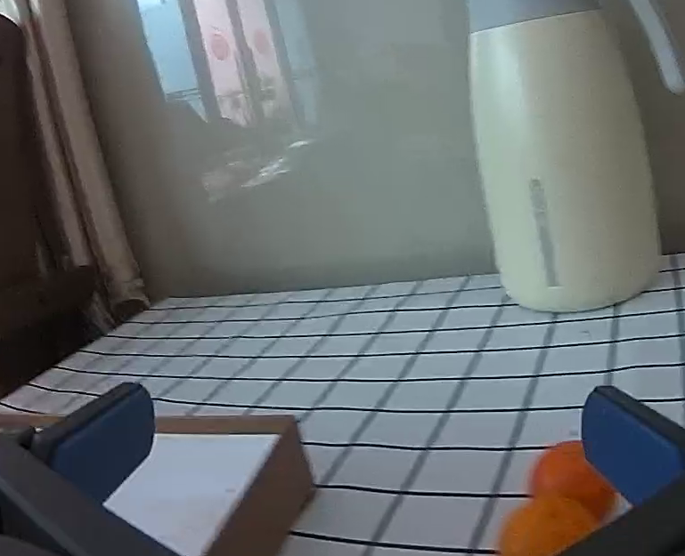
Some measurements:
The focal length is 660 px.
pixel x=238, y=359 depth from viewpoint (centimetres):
54.6
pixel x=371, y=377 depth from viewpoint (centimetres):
45.8
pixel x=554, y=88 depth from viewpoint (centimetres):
42.7
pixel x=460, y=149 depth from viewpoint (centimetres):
60.7
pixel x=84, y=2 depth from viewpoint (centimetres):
74.3
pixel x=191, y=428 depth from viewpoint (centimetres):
35.3
